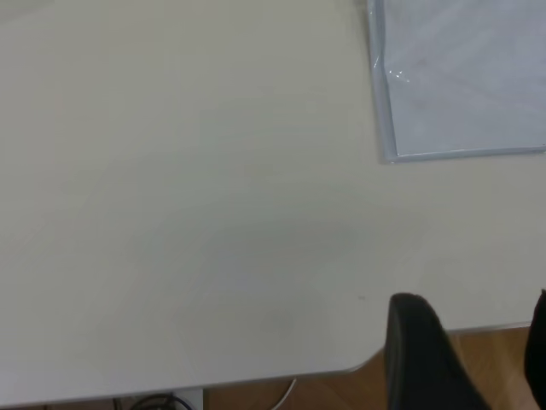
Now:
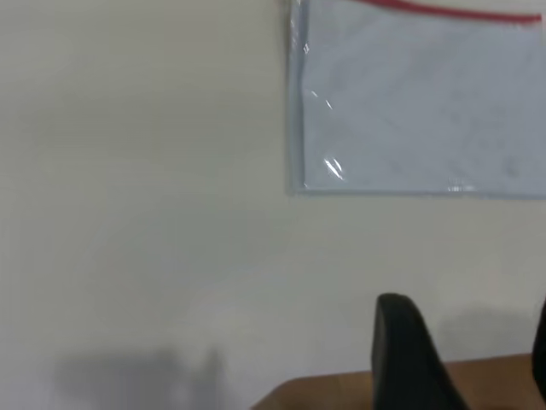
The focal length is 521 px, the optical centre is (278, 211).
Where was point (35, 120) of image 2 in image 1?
[151, 121]
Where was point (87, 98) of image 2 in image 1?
[193, 100]
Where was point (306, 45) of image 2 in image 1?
[385, 33]
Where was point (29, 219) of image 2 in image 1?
[149, 200]
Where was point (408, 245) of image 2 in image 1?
[515, 200]
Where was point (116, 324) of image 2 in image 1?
[227, 285]
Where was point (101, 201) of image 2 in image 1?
[208, 181]
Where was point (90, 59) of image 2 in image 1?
[194, 69]
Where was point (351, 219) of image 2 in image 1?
[448, 179]
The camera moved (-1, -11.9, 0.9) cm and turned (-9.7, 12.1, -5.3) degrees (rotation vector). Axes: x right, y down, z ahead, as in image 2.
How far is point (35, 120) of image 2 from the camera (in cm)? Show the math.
Match in image 1: (151, 121)
Lens distortion: small
With the camera's turn undone = (151, 121) rotated by (9.7, -12.1, 5.3) degrees = (31, -4)
Parallax in y = -4 − 120 = -124 px
Pixels from centre = -4 − 211 = -215 px
Depth = (focal length × move down − pixels from centre × move ahead) ÷ parallax = (521 × (-11.9) − (-215) × 0.9) ÷ (-124) = (-6199.9 − (-193.5)) ÷ (-124) = -6006.4 ÷ (-124) = 48.4 cm
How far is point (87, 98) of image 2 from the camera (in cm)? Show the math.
Match in image 1: (193, 100)
Lens distortion: small
With the camera's turn undone = (193, 100) rotated by (9.7, -12.1, 5.3) degrees = (82, -21)
Parallax in y = -21 − 98 = -119 px
Pixels from centre = -21 − 211 = -232 px
Depth = (focal length × move down − pixels from centre × move ahead) ÷ parallax = (521 × (-11.9) − (-232) × 0.9) ÷ (-119) = (-6199.9 − (-208.8)) ÷ (-119) = -5991.1 ÷ (-119) = 50.3 cm
